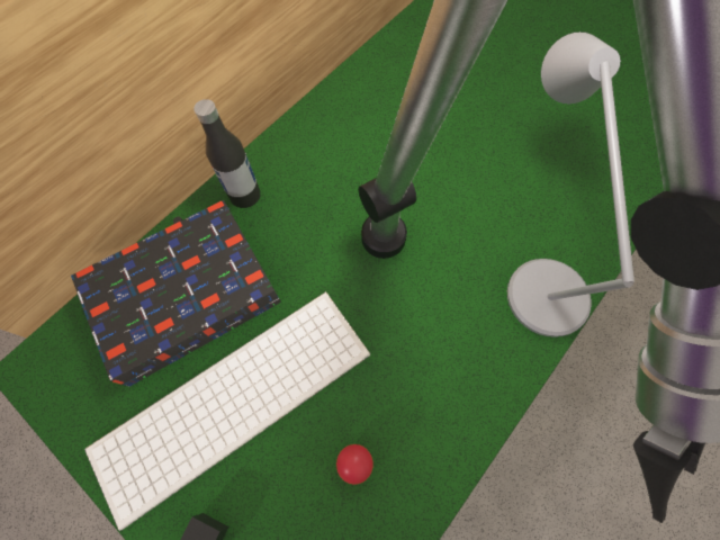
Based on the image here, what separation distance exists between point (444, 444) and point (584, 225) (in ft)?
1.541

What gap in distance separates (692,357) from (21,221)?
1034 mm

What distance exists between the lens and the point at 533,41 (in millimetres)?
995

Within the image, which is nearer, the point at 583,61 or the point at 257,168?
the point at 583,61

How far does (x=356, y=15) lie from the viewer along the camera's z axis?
1.262 meters

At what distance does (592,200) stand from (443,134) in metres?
0.310

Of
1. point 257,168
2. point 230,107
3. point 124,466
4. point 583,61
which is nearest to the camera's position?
point 583,61

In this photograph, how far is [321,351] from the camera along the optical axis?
0.715m

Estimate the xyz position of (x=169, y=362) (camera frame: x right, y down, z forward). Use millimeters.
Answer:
(-309, 151, 720)

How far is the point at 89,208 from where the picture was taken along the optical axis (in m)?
0.949

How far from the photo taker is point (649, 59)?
21.8 centimetres

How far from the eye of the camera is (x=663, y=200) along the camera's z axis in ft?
0.837

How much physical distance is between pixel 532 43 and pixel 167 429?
3.478 feet

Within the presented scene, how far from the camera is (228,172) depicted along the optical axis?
733mm

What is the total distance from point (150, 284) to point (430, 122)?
1.727 feet

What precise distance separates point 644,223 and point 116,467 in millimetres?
727

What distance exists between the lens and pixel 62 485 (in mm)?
1273

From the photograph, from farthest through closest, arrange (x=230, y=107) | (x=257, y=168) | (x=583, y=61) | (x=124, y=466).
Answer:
(x=230, y=107)
(x=257, y=168)
(x=124, y=466)
(x=583, y=61)

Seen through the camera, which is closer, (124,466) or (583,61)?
(583,61)

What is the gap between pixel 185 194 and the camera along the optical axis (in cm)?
115.7

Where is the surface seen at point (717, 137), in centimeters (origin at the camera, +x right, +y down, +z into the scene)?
(17.6, -6.5, 21.9)

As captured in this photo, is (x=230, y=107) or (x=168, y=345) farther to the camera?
(x=230, y=107)

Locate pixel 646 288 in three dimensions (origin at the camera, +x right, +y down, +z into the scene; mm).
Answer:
(954, 62, 1480)
